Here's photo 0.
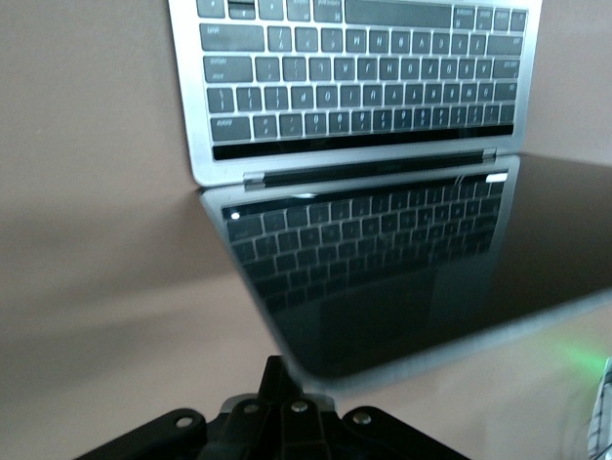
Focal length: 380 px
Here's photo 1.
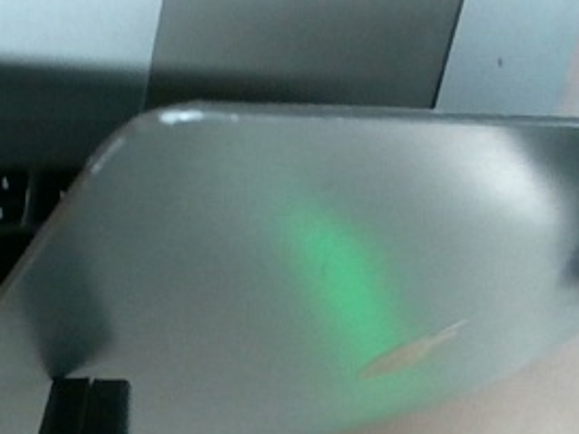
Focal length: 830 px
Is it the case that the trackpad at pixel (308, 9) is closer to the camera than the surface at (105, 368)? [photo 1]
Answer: nope
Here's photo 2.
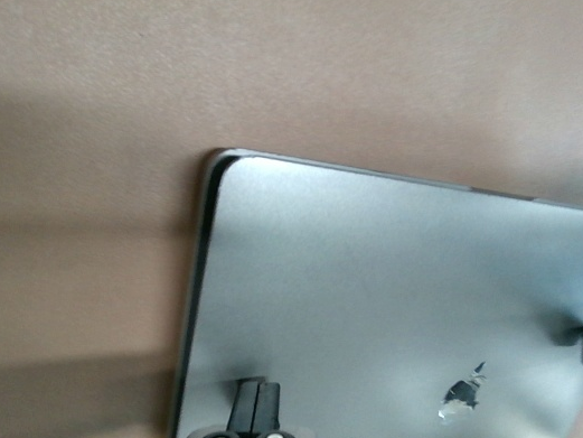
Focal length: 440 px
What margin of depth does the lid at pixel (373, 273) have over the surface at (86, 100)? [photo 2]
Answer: ~6.5 cm
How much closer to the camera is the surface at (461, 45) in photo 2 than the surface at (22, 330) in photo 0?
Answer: 6.1 cm
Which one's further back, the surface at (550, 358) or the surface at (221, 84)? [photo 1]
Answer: the surface at (550, 358)
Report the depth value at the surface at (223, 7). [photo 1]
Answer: ~24.7 cm
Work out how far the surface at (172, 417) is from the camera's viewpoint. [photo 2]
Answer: ~16.1 cm
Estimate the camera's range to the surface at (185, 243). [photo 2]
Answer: ~14.9 cm
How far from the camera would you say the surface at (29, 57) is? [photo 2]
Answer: ~11.5 cm
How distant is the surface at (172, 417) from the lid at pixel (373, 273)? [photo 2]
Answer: ~10.0 cm
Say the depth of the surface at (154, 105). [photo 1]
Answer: ~24.4 cm
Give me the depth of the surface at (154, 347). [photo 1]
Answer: ~17.6 cm
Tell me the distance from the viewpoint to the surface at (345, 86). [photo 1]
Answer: ~29.6 cm
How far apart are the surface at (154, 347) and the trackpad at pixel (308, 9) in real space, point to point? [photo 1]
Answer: ~13.8 cm
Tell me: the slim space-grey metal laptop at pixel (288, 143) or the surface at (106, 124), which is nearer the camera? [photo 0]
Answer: the surface at (106, 124)
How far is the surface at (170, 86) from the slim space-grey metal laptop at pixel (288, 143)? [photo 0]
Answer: ~8.6 cm
